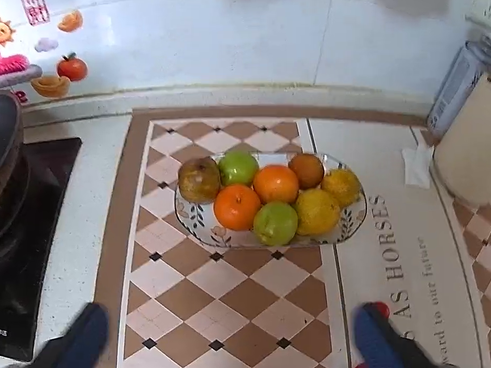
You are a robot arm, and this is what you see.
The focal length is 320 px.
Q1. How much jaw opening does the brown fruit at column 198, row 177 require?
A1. 0.054 m

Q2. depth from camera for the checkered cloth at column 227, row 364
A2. 0.353 m

